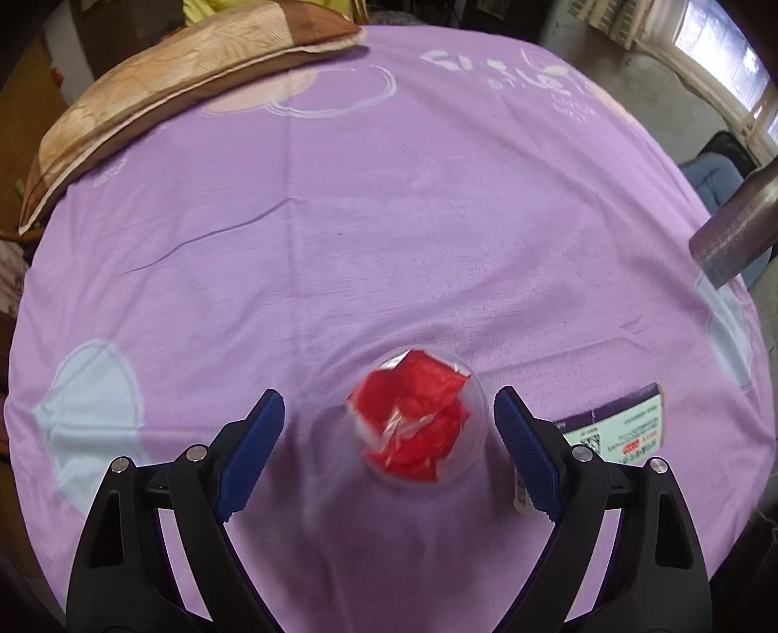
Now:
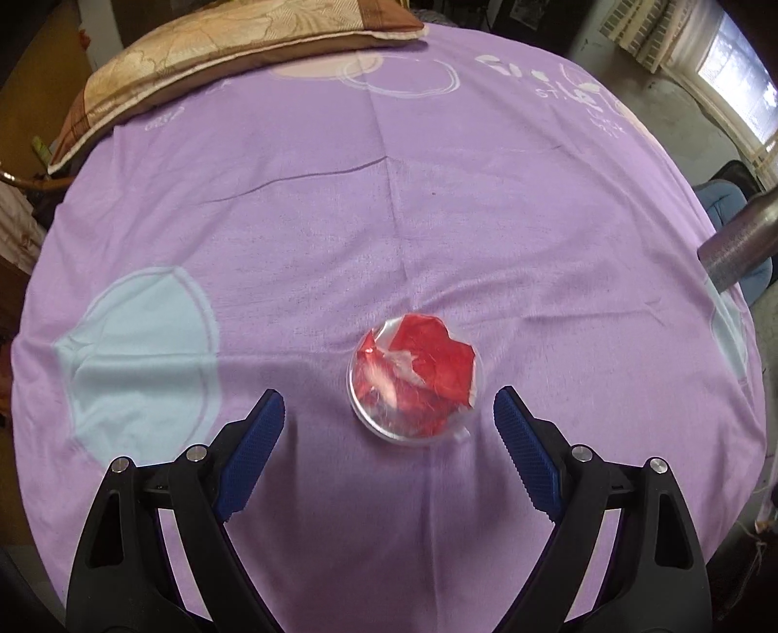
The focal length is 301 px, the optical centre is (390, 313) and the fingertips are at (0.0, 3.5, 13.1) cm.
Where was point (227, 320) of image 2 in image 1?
[148, 394]
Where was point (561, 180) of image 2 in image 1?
[508, 186]
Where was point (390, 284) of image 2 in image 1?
[282, 355]
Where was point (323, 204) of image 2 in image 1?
[224, 265]
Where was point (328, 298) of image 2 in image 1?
[224, 373]
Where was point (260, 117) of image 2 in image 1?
[183, 166]
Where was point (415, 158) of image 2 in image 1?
[321, 193]
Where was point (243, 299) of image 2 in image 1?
[159, 374]
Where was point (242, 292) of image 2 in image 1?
[158, 366]
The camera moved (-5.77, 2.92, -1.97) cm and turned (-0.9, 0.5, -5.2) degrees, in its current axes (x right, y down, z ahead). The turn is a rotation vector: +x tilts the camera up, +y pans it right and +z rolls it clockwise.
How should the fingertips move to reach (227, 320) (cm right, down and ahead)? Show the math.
In image 1: (148, 394)
Lens distortion: too large to triangulate
Depth ≈ 14.8 cm
Right of the camera ≈ -9.0 cm
Down from the camera ≈ 0.4 cm
From the fingertips = (right, down, depth) − fingertips = (-9.0, 0.4, 14.8) − (0.0, 3.5, 13.1) = (-9.0, -3.1, 1.7) cm
Between the fingers? no
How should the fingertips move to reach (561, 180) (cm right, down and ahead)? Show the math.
In image 1: (508, 186)
Lens distortion: too large to triangulate
Depth ≈ 21.9 cm
Right of the camera ≈ 15.4 cm
Down from the camera ≈ -11.9 cm
From the fingertips = (right, down, depth) − fingertips = (15.4, -11.9, 21.9) − (0.0, 3.5, 13.1) = (15.4, -15.4, 8.8) cm
Between the fingers? no
